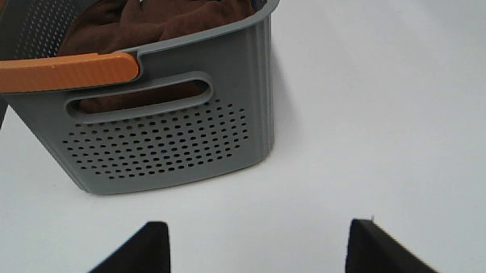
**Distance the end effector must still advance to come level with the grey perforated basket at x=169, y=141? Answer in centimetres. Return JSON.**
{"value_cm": 26.1}

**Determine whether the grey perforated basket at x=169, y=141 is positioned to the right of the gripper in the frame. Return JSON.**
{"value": false}

